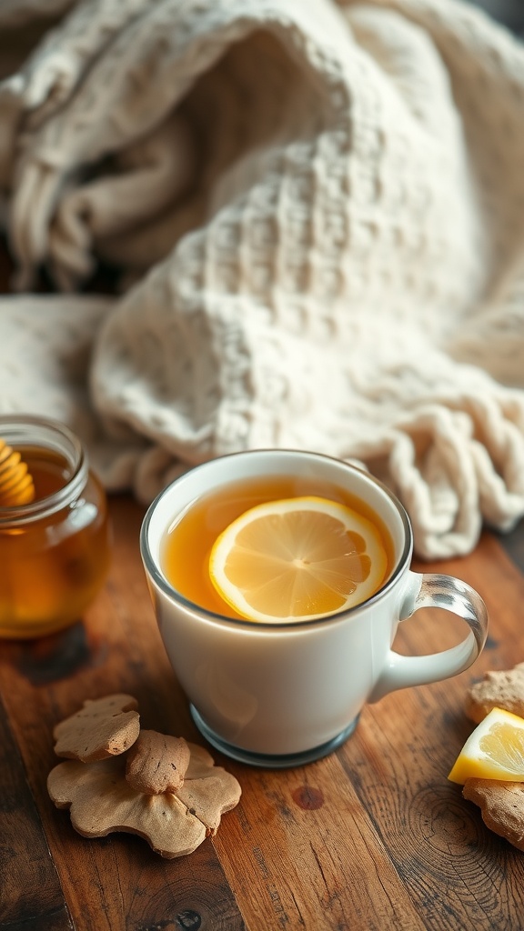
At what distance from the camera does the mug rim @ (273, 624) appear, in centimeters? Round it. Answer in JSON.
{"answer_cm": 44}
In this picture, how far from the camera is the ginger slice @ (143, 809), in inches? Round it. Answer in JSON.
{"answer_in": 18}
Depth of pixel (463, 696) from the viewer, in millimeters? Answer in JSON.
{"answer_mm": 524}
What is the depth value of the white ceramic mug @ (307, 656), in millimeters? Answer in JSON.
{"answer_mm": 449}
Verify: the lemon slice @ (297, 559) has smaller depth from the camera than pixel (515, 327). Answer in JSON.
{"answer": true}
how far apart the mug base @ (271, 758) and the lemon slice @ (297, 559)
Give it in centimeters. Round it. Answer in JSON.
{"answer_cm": 7}
